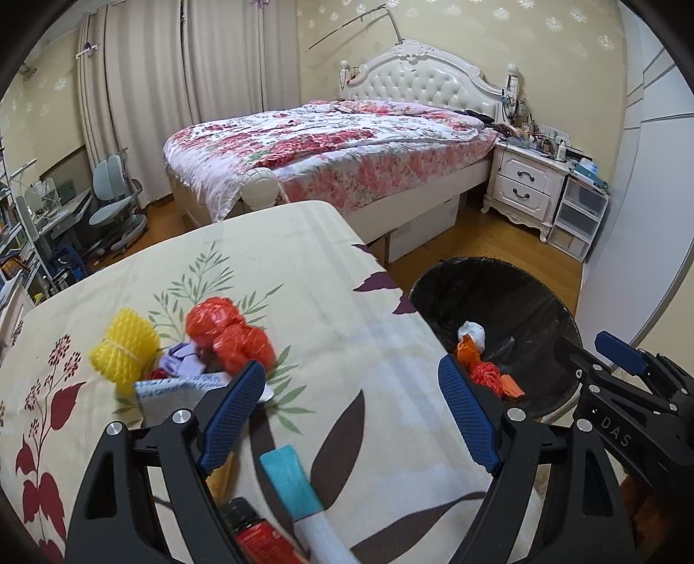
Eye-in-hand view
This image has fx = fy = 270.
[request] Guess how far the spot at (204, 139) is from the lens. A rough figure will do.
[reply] About 123 cm
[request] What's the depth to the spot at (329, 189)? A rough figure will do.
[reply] About 74 cm
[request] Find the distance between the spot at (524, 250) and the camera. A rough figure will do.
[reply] About 139 cm
